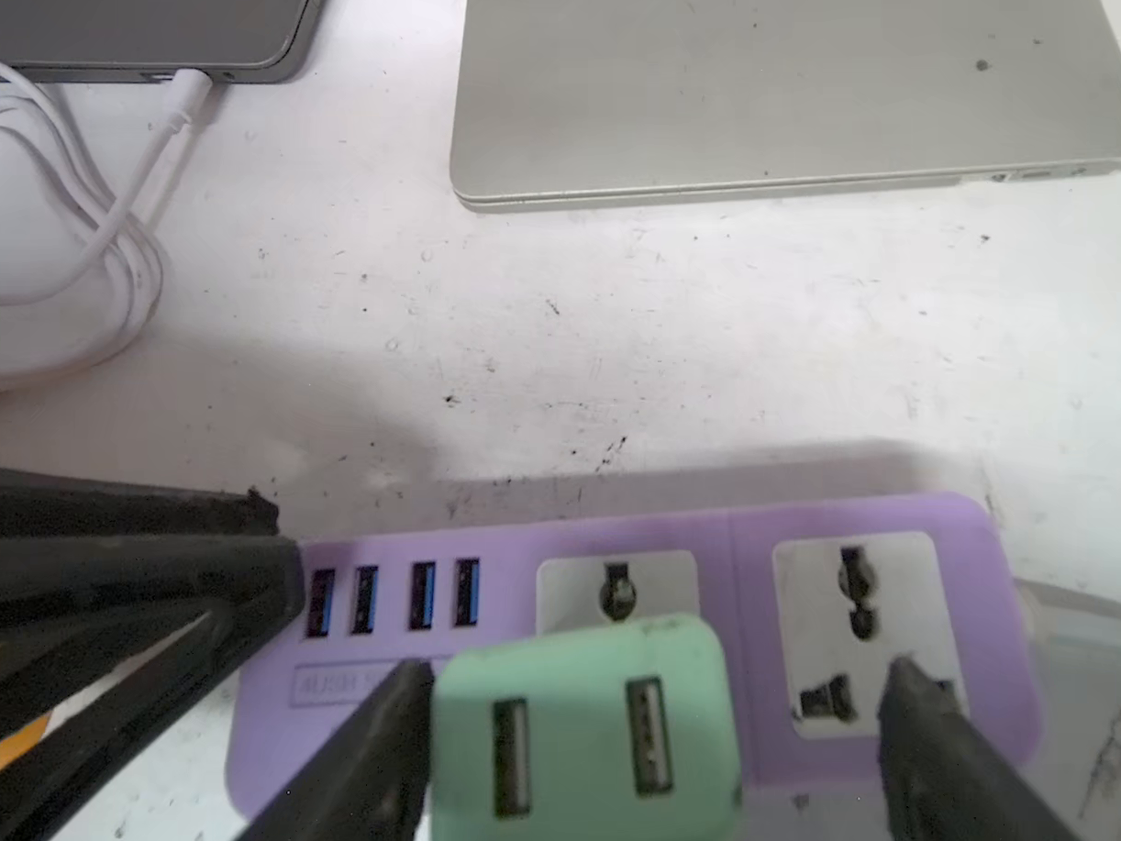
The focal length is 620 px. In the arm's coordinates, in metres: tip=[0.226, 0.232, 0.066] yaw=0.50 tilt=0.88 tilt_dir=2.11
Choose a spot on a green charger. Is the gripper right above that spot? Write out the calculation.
Green charger: at (582, 724)
Spot straight below the gripper: (649, 692)
Gap right in the image ≈ -0.007 m
Gap up in the image ≈ -0.002 m
Image right, in the arm's axes = (cos(yaw), sin(yaw)) = (cos(0.50), sin(0.50)) = (0.878, 0.479)
Image up, in the arm's axes = (-sin(yaw), cos(yaw)) = (-0.479, 0.878)
Move = gap right * image right + gap up * image up = -0.007 * (0.878, 0.479) + (-0.002) * (-0.479, 0.878) = (-0.005, -0.005) m
New position = tip + move = (0.226, 0.232) + (-0.005, -0.005) = (0.221, 0.227) m
Length of the move = sqrt((-0.005)^2 + (-0.005)^2) = 0.007 m
Lined up (within 0.02 m)? 0.007 < 0.02, so yes
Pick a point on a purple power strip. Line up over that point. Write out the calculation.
Purple power strip: at (307, 678)
Spot straight below the gripper: (649, 692)
Gap right in the image ≈ -0.070 m
Gap up in the image ≈ -0.001 m
Image right, in the arm's axes = (cos(yaw), sin(yaw)) = (cos(0.50), sin(0.50)) = (0.878, 0.479)
Image up, in the arm's axes = (-sin(yaw), cos(yaw)) = (-0.479, 0.878)
Move = gap right * image right + gap up * image up = -0.070 * (0.878, 0.479) + (-0.001) * (-0.479, 0.878) = (-0.061, -0.034) m
New position = tip + move = (0.226, 0.232) + (-0.061, -0.034) = (0.165, 0.198) m
Length of the move = sqrt((-0.061)^2 + (-0.034)^2) = 0.070 m
Lined up before moving (within 0.02 m)? 0.070 >= 0.02, so no
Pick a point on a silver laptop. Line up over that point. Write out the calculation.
Silver laptop: at (821, 13)
Spot straight below the gripper: (649, 692)
Gap right in the image ≈ 0.056 m
Gap up in the image ≈ 0.186 m
Image right, in the arm's axes = (cos(yaw), sin(yaw)) = (cos(0.50), sin(0.50)) = (0.878, 0.479)
Image up, in the arm's axes = (-sin(yaw), cos(yaw)) = (-0.479, 0.878)
Move = gap right * image right + gap up * image up = 0.056 * (0.878, 0.479) + 0.186 * (-0.479, 0.878) = (-0.040, 0.190) m
New position = tip + move = (0.226, 0.232) + (-0.040, 0.190) = (0.186, 0.422) m
Length of the move = sqrt((-0.040)^2 + 0.190^2) = 0.194 m
Lined up before moving (within 0.02 m)? 0.194 >= 0.02, so no
